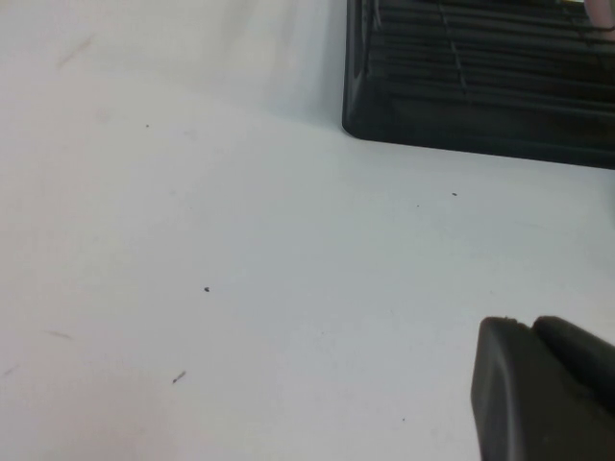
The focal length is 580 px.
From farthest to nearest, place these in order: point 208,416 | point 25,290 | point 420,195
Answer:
point 420,195, point 25,290, point 208,416

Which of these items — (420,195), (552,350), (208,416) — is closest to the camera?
(552,350)

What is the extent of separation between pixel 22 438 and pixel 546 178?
0.329 meters

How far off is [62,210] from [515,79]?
31.3 centimetres

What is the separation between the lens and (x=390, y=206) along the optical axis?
35.6 cm

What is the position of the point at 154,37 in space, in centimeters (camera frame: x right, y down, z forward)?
(-12.9, -16.5, 49.0)

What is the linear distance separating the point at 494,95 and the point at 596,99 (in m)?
0.071

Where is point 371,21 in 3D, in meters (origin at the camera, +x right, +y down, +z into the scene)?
(0.046, -0.161, 0.441)

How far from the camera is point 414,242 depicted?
0.336 m

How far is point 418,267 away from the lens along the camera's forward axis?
322mm

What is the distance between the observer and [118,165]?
0.377m

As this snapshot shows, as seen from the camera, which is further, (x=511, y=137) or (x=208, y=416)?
(x=511, y=137)

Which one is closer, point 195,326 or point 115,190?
point 195,326

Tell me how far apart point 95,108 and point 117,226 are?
125mm

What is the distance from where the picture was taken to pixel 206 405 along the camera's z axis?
0.259 metres

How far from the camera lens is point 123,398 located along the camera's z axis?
0.261m

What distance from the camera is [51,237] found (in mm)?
331

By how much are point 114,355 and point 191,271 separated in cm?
6.0

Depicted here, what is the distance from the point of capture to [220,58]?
1.551ft

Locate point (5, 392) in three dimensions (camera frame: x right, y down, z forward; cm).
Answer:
(-13.6, 7.0, 26.4)

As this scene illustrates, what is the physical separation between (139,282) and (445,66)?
0.869 feet

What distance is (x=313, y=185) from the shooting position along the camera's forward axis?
36.7 centimetres

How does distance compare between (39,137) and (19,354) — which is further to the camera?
(39,137)
